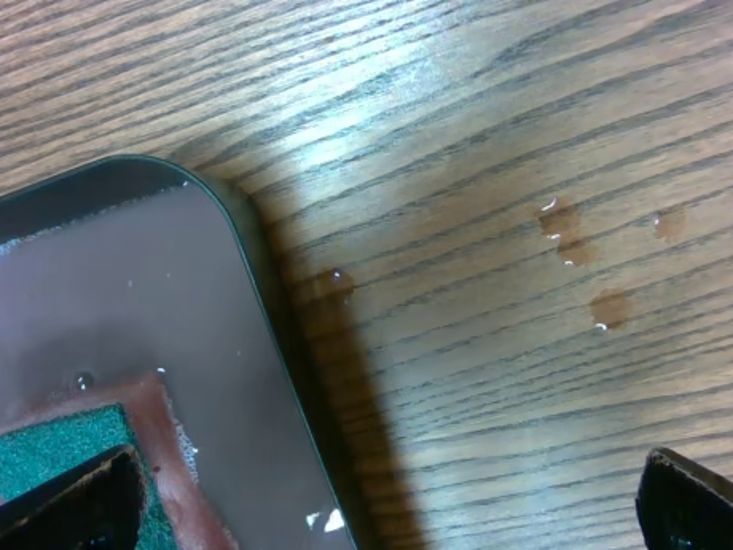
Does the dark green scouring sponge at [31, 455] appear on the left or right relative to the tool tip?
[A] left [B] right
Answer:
[A]
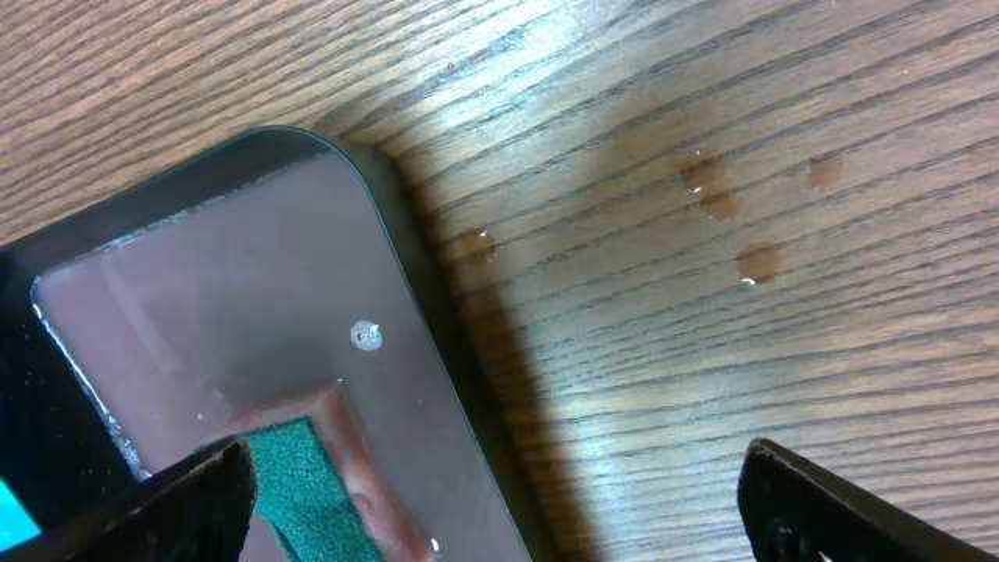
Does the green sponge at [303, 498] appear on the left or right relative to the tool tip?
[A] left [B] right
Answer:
[A]
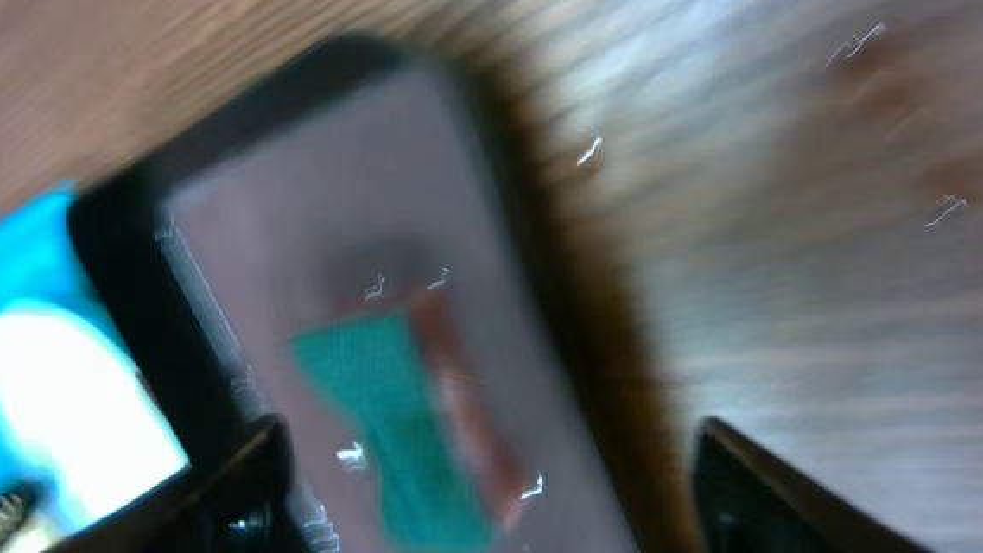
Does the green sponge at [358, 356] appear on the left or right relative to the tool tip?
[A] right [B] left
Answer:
[B]
